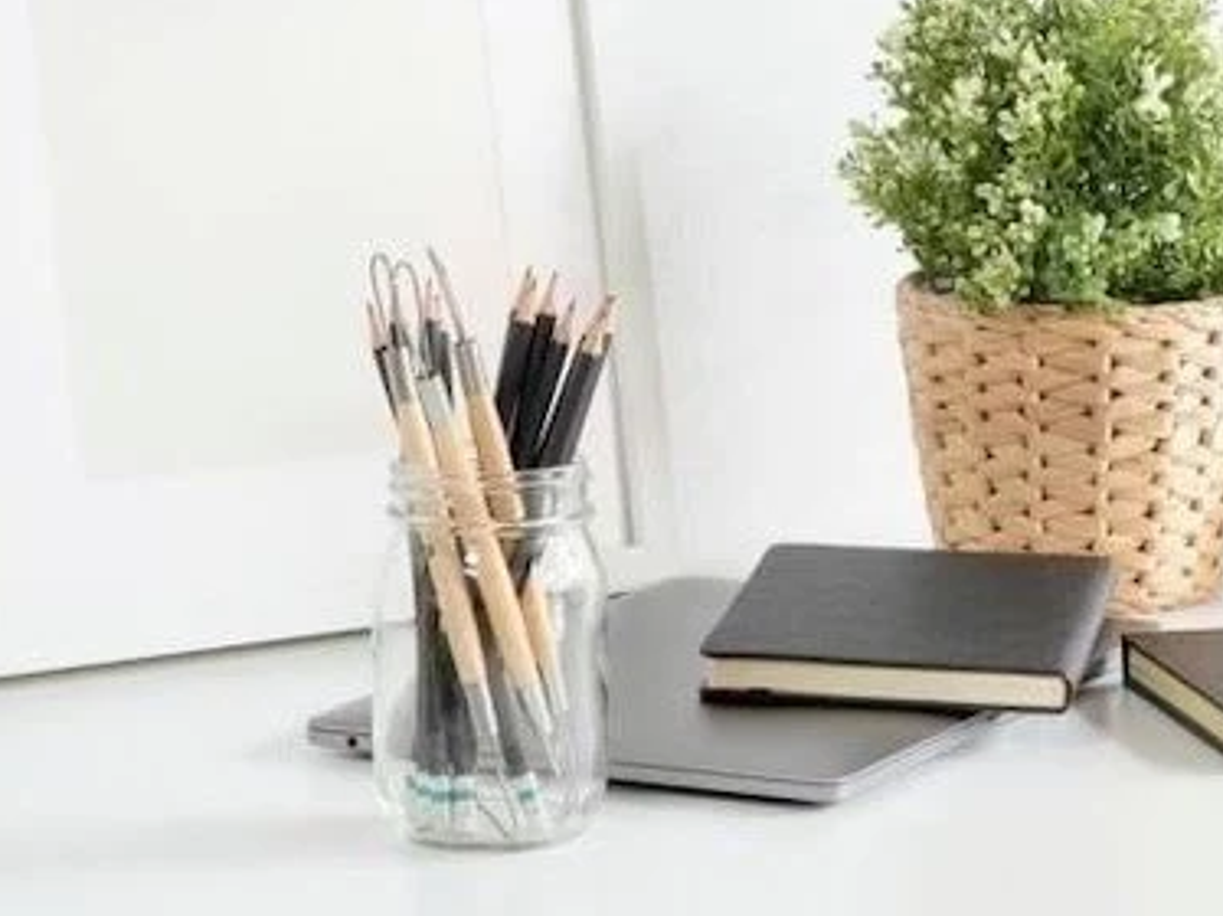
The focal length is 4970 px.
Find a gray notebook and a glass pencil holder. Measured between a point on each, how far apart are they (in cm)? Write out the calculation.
Gray notebook: pixel (721, 731), depth ~ 184.9 cm
Glass pencil holder: pixel (488, 659), depth ~ 176.7 cm
Offset in the image plane ~ 8.3 cm
Depth offset = 184.9 - 176.7 = 8.2 cm
Distance = sqrt(offset in the image plane**2 + depth offset**2) = sqrt(8.3**2 + 8.2**2) = 11.7 cm
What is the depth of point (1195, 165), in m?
1.974
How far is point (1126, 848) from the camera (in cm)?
175.2
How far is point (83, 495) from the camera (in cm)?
199.5
